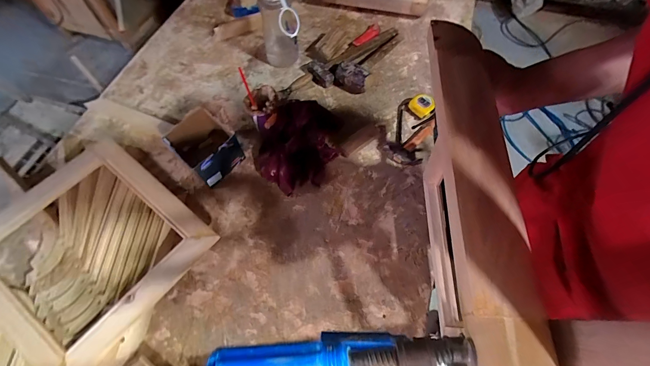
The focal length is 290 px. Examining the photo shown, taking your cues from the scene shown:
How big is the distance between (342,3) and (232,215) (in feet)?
2.87

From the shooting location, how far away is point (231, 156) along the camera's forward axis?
80.0 centimetres

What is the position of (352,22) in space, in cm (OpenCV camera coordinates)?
(9.9, -58.2, 106.5)

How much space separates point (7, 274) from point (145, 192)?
0.37m

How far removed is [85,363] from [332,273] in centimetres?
48.5

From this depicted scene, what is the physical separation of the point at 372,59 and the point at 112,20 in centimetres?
162.8

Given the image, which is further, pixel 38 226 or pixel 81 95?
pixel 81 95

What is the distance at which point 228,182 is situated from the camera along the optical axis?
30.81 inches

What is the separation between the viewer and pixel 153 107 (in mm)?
874

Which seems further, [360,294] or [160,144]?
[160,144]

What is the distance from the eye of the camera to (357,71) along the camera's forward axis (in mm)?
875

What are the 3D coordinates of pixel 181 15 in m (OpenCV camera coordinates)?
(-0.515, -0.599, 1.053)

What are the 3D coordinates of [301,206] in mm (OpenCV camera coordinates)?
(-61, 60, 754)

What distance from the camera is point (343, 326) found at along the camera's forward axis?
2.047ft

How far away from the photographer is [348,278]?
26.37 inches

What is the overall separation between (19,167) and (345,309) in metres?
1.70

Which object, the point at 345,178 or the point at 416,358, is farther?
the point at 345,178

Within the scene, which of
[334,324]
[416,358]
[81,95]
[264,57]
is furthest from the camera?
[81,95]

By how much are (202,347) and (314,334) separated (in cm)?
23.0

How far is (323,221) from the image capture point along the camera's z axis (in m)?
0.73

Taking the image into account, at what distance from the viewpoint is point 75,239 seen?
649 mm

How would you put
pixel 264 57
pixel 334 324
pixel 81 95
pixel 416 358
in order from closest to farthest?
pixel 416 358, pixel 334 324, pixel 264 57, pixel 81 95

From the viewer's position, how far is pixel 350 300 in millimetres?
651
